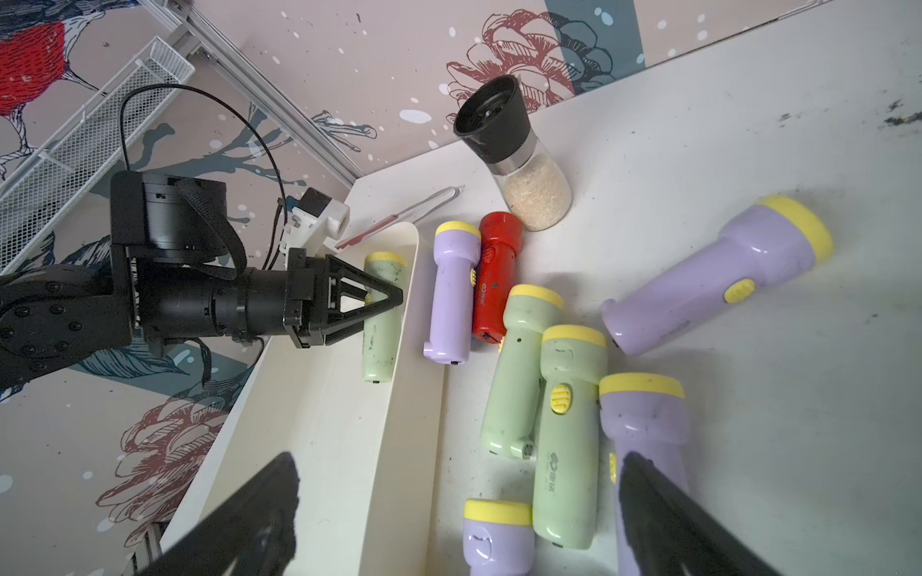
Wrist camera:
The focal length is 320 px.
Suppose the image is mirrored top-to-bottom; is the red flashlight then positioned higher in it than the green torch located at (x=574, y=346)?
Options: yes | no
no
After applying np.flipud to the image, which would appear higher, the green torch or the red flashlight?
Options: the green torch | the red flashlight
the green torch
